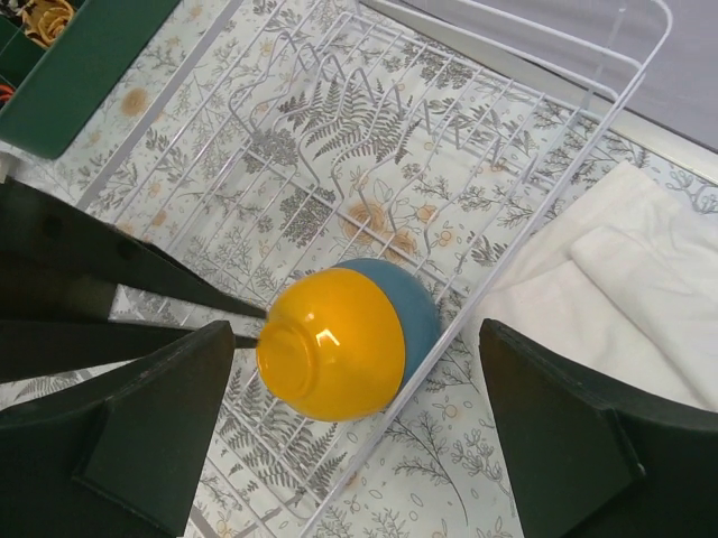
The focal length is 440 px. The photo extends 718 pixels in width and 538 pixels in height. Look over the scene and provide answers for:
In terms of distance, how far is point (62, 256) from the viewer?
0.505 feet

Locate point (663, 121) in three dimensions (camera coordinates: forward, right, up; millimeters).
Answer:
(337, 235, 118)

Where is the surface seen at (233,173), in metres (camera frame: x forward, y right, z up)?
(0.463, -0.132, 0.106)

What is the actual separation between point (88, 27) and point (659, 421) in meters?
0.635

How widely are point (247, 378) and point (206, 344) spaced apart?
0.288 m

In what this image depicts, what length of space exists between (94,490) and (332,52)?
474mm

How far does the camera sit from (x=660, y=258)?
295 mm

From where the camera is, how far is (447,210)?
1.239 feet

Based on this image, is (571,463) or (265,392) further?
(265,392)

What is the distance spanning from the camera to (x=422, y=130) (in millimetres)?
405

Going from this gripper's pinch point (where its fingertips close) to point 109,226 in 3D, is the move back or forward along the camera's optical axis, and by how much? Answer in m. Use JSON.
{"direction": "forward", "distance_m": 0.022}

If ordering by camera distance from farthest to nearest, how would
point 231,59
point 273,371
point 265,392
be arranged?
1. point 231,59
2. point 265,392
3. point 273,371

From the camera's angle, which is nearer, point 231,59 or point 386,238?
point 386,238

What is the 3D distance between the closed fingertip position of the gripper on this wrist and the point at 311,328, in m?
0.129

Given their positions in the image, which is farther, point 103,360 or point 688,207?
point 688,207

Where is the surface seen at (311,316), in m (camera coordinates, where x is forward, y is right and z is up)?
(0.278, -0.030, -0.027)

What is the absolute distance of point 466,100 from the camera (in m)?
0.398

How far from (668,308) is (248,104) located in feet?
1.414

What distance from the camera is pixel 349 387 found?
0.276m

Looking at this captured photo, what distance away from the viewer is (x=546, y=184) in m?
0.356

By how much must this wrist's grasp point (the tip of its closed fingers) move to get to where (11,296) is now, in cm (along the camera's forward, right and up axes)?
(0.5, -12.2, 1.1)

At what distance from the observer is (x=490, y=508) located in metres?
0.310

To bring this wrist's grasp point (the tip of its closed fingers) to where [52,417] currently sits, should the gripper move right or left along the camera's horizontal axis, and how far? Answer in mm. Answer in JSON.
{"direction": "left", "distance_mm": 47}

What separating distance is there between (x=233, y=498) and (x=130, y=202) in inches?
13.26

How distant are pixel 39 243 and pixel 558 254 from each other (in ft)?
1.045

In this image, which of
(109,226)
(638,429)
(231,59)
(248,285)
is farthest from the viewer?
(231,59)

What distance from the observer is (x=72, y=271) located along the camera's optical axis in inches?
6.90
